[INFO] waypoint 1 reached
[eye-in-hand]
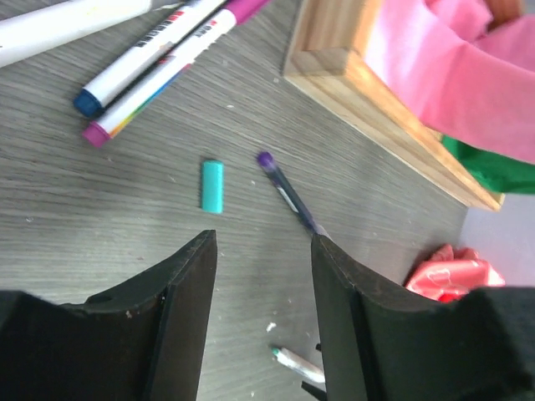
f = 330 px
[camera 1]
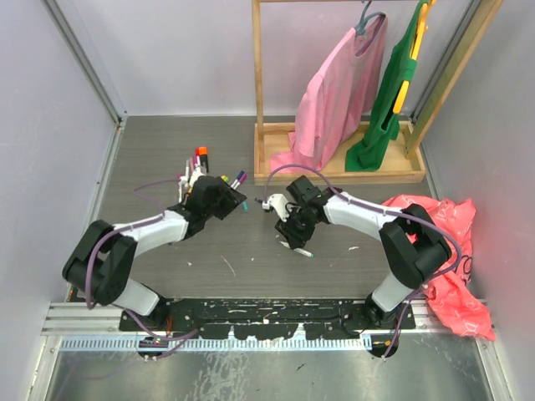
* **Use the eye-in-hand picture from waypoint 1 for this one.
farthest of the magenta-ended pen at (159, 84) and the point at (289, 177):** The point at (289, 177)
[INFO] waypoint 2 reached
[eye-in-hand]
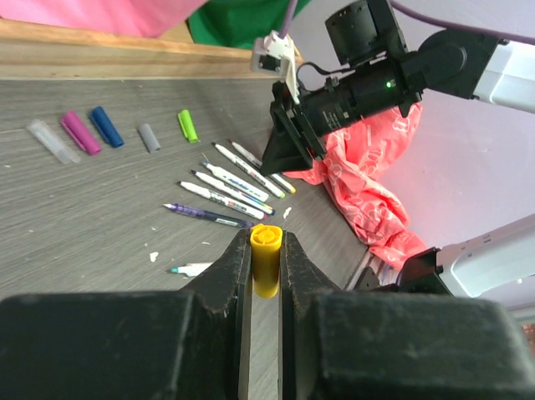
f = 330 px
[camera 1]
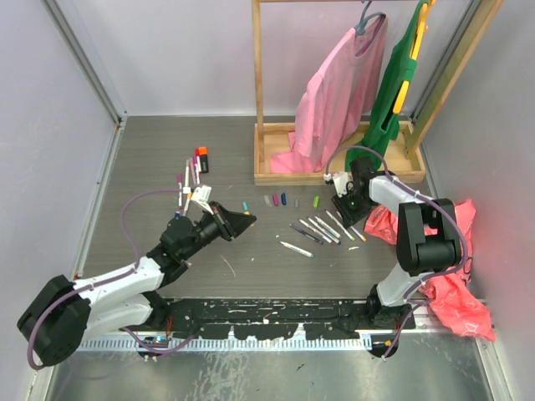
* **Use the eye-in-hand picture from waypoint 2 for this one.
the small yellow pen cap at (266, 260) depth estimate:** 12.3 centimeters
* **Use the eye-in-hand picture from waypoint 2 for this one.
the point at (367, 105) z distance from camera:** 37.1 centimeters
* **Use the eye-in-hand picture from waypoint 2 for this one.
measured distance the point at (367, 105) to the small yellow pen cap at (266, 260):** 30.3 centimeters
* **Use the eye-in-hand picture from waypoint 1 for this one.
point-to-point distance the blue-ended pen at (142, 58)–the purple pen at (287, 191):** 13.2 centimeters
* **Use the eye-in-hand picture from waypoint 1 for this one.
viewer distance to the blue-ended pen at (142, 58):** 14.9 centimeters
